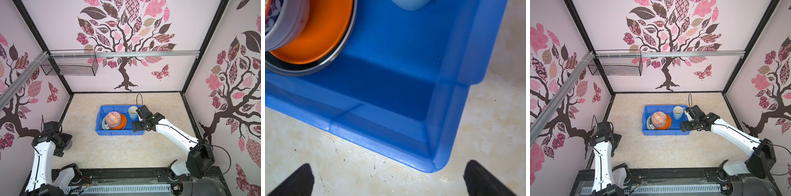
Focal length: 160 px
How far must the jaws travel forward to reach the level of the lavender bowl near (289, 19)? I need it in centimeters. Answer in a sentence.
The lavender bowl near (289, 19) is 11.1 centimeters ahead.
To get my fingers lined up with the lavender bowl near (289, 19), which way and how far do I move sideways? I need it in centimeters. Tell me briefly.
Should be 10.0 centimeters to the left.
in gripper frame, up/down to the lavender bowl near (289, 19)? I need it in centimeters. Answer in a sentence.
I'd say 6.7 centimeters up.
